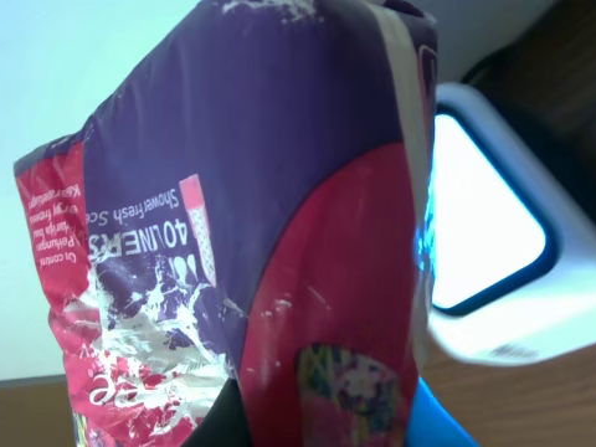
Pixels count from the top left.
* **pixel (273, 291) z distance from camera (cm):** 6.1
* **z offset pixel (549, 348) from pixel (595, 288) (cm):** 4.8
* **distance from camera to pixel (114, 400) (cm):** 12.6
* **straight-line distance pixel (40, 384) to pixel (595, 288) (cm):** 92.0
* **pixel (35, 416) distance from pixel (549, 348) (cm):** 87.8
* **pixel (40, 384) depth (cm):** 77.8
